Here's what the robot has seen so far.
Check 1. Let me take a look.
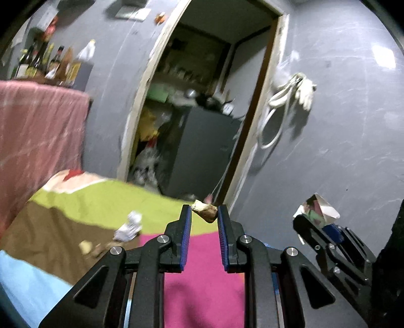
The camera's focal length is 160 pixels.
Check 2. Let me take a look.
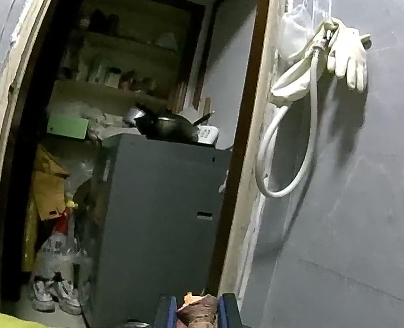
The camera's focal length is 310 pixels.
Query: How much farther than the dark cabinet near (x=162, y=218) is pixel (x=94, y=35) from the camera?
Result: 29.9 in
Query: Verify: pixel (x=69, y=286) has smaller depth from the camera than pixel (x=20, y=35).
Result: No
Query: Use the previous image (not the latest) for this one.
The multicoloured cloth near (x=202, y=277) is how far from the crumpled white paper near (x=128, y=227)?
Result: 6.2 in
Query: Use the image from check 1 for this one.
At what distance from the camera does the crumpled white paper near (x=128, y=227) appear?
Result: 9.8 in
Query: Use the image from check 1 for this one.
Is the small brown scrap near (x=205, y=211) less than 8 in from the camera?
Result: Yes
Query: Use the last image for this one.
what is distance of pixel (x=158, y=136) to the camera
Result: 53.4 in
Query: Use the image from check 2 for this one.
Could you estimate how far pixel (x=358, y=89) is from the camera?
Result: 26.1 in
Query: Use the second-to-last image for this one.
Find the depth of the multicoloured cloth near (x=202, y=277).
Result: 8.0 in
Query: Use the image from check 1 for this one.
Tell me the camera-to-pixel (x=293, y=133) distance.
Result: 30.8 in
